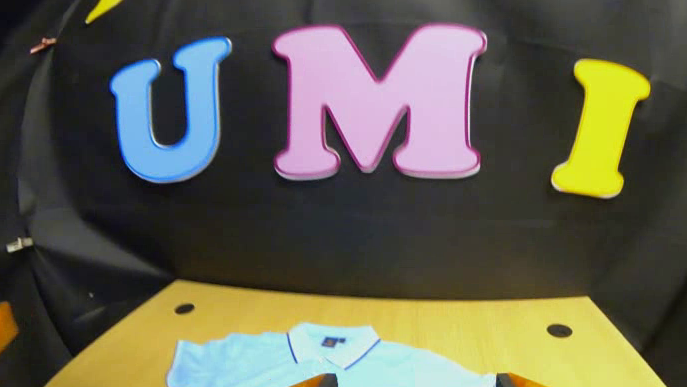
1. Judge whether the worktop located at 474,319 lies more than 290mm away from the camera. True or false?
True
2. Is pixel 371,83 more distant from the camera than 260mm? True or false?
True
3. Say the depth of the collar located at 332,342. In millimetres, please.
527mm
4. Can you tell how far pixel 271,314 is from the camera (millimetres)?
637mm
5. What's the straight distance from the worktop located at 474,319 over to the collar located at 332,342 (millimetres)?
284mm
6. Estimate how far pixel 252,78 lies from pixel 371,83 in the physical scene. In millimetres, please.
229mm
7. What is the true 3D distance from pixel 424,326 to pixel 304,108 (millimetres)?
513mm
